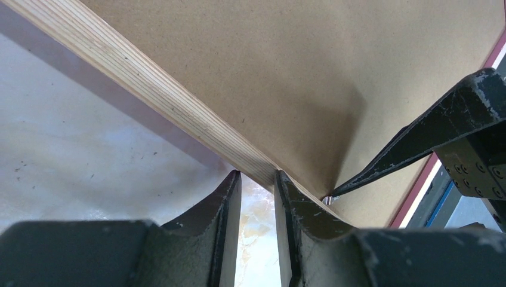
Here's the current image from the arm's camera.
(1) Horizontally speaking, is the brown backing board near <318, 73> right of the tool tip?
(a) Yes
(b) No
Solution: a
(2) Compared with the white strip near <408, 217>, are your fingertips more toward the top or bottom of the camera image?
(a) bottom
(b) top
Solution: b
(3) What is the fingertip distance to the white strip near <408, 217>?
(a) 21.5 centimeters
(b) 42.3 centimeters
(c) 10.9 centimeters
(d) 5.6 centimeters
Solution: a
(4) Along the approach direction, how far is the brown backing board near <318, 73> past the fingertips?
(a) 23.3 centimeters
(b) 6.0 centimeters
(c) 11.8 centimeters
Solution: b
